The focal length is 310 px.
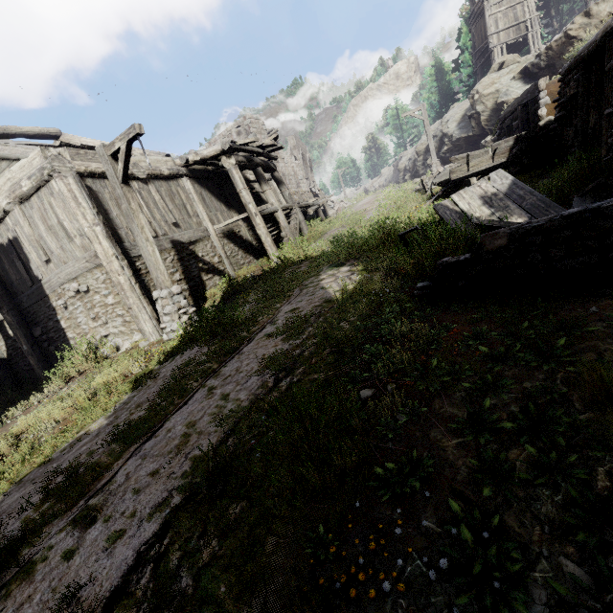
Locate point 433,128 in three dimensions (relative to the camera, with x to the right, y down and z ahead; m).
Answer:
(11.79, -16.51, 28.48)

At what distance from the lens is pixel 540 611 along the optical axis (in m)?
1.37

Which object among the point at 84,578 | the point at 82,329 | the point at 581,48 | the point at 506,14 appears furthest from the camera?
the point at 506,14

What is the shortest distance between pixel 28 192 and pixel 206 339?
6939mm

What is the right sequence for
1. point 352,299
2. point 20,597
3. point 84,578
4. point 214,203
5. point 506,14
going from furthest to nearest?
point 506,14, point 214,203, point 352,299, point 20,597, point 84,578

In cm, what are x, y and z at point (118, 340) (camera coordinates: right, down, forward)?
(-548, 99, 893)

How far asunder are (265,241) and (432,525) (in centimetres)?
1135

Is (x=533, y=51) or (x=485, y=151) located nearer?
(x=485, y=151)

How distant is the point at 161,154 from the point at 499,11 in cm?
2896

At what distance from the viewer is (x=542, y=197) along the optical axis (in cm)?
537

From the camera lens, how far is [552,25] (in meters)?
36.4

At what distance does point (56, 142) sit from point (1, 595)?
33.7 feet

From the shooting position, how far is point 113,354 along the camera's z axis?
878cm

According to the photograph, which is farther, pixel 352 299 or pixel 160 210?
pixel 160 210

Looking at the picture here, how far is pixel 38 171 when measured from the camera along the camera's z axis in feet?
26.2

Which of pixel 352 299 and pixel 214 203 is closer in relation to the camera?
pixel 352 299

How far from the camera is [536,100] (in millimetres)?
11484

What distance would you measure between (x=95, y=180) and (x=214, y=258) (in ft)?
15.0

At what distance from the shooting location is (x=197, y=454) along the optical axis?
3039 millimetres

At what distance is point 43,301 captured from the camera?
376 inches

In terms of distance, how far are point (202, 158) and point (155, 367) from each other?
914cm

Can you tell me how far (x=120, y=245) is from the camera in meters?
8.73

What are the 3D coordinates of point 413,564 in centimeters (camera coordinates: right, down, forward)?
(60, 145, 172)
